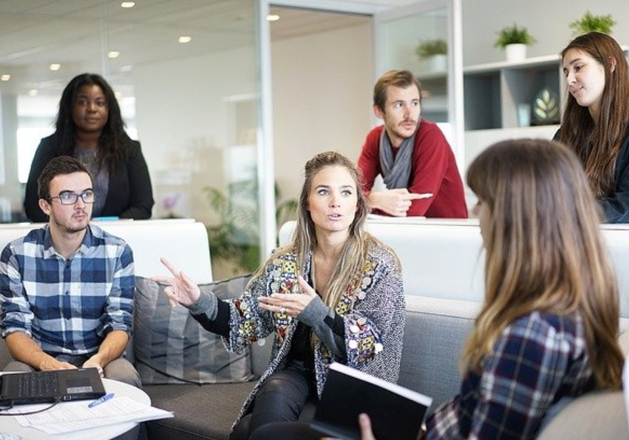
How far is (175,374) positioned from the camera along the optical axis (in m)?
3.45

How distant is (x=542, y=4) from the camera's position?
6.76 m

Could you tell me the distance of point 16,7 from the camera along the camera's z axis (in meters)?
5.38

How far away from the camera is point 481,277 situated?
2.99m

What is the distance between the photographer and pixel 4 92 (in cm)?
537

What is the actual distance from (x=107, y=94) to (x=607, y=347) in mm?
3467

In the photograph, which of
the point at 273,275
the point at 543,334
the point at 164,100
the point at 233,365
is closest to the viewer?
the point at 543,334

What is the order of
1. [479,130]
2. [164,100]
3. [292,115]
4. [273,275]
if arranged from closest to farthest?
[273,275]
[164,100]
[479,130]
[292,115]

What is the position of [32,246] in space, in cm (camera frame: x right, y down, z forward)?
(-95, 9, 326)

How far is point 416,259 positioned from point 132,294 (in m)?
0.98

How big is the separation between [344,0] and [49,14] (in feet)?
6.87

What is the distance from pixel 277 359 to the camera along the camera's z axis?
2.75m

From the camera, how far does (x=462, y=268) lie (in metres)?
3.02

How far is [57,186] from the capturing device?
127 inches

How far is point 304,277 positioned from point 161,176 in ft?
10.6

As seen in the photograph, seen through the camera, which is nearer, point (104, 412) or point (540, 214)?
point (540, 214)

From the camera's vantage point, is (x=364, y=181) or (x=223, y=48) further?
(x=223, y=48)

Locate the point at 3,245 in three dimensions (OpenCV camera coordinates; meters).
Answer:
(-1.15, 0.09, 3.59)

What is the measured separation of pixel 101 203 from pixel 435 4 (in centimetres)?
293

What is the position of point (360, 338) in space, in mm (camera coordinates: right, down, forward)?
(122, 313, 2566)

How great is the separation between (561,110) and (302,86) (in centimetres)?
341

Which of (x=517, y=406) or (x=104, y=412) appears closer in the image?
(x=517, y=406)

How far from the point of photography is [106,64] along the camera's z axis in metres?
5.65
